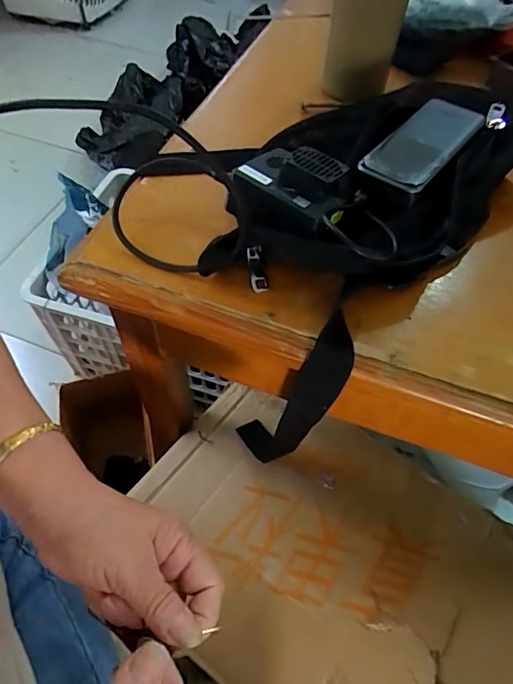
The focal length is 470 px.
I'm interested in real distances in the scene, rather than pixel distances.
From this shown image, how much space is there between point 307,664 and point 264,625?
0.171 feet

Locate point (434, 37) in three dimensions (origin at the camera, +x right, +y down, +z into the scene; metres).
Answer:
(0.199, -0.340, 0.527)

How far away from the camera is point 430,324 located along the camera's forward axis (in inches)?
13.19

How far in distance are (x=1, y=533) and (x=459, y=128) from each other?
50.6cm

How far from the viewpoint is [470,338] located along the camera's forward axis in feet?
1.089

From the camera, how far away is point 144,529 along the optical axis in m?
0.286

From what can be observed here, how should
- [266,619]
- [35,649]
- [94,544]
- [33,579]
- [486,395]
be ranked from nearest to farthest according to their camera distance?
[94,544]
[486,395]
[35,649]
[33,579]
[266,619]

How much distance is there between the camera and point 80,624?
37.3cm

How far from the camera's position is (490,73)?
50.4 cm

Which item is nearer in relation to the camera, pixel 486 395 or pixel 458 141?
pixel 486 395

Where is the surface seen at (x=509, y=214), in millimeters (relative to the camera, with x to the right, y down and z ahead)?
(215, -108, 400)

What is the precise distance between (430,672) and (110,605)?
334 millimetres

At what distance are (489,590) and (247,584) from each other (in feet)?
0.817

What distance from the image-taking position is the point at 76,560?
268 mm

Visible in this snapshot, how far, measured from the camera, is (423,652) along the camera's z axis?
44.6 centimetres

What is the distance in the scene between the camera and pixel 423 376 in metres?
0.312

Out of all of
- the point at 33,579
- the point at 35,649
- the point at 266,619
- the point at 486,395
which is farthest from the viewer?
the point at 266,619

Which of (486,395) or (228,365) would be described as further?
(228,365)

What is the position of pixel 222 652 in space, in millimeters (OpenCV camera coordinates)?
(-33, 307, 466)

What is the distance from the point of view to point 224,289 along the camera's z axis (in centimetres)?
34.4

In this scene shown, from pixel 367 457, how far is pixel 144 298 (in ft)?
1.159

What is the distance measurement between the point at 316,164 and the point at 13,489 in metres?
0.296

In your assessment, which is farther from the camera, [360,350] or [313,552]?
[313,552]
